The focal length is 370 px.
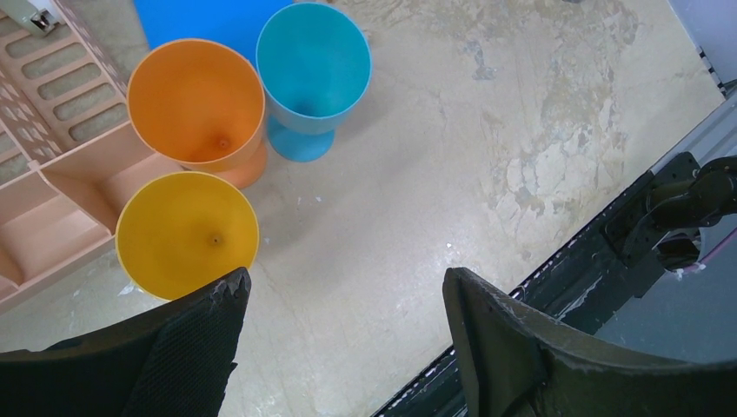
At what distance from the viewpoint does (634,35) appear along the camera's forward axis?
21.72 inches

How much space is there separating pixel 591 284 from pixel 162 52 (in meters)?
0.53

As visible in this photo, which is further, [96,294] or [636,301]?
[636,301]

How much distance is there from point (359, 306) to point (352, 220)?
97mm

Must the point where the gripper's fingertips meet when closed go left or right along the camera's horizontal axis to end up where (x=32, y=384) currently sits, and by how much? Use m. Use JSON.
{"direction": "left", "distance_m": 0.042}

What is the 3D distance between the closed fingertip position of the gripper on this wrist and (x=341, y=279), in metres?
0.28

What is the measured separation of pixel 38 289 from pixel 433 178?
41.1 cm

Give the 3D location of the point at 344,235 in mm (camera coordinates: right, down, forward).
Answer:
(-33, 27, 422)

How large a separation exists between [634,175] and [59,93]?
704 mm

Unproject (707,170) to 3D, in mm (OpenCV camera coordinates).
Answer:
(384, -48, 426)

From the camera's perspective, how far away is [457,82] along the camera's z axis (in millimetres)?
473

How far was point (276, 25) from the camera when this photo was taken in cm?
26.3

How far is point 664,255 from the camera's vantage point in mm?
521

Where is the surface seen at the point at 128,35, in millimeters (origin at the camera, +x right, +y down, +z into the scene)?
(-255, -183, 383)

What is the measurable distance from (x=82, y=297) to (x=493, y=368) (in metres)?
0.40

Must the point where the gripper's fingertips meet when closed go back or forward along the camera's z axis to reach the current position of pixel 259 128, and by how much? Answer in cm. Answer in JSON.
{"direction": "forward", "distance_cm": 9.8}

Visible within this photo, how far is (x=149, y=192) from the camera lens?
238mm

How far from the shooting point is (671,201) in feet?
1.54

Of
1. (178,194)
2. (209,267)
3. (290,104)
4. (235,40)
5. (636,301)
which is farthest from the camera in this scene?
(636,301)

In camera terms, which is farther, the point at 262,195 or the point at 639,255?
the point at 639,255

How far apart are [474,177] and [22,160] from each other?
474 millimetres

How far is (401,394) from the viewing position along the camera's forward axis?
0.42m

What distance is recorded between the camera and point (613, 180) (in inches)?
20.48

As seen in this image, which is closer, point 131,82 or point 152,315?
point 152,315

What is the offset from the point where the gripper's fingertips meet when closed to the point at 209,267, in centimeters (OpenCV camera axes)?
(-12.4, 1.9, 14.9)

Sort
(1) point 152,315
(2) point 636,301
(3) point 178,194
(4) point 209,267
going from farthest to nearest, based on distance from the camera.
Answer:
(2) point 636,301 > (4) point 209,267 > (3) point 178,194 > (1) point 152,315

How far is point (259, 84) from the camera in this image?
25.0 centimetres
